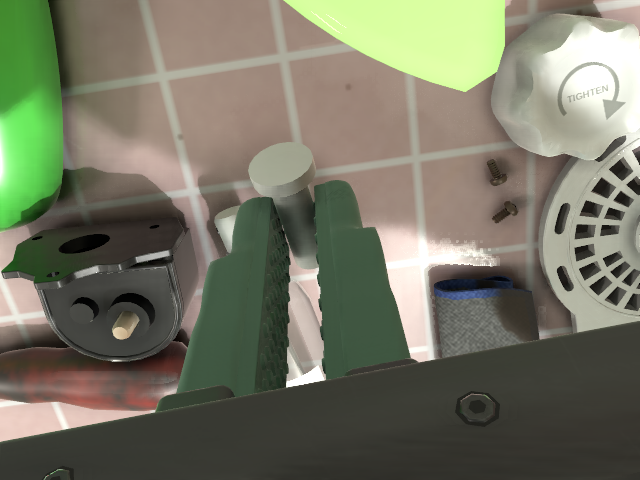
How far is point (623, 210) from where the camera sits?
0.730 ft

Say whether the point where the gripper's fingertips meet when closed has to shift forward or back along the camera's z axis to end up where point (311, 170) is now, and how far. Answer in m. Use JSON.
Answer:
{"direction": "back", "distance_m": 0.021}

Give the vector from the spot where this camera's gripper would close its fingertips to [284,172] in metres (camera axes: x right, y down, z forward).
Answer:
(-0.003, -0.011, -0.023)

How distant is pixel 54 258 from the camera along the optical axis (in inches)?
7.72

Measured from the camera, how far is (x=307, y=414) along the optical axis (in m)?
0.062

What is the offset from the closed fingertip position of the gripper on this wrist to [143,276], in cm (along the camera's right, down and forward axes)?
(-6.0, 2.0, 4.2)

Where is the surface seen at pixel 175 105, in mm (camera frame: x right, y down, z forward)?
(-58, -54, 209)

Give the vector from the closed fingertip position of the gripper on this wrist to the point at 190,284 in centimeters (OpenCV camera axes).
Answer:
(-4.8, 2.5, 6.2)

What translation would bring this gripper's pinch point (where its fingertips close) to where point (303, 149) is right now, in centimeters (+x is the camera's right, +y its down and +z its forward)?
(0.1, -1.7, -1.8)

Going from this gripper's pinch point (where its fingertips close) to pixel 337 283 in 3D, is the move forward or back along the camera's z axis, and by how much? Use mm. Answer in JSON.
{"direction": "back", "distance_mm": 48}

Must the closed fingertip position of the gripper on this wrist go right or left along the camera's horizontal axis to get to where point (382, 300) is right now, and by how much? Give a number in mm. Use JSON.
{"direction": "right", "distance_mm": 17}

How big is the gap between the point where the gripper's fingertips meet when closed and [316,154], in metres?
0.071

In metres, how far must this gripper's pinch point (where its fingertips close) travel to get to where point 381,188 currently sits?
0.079

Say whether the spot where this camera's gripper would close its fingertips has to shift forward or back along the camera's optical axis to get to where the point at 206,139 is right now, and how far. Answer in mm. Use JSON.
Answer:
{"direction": "forward", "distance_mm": 62}

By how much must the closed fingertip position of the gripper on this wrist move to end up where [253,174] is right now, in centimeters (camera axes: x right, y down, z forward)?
(-1.1, -1.0, -2.0)

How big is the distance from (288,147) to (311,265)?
0.122 feet

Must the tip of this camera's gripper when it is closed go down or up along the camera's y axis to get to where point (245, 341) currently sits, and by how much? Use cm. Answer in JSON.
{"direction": "down", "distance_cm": 2.5}

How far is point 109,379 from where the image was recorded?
0.742 ft
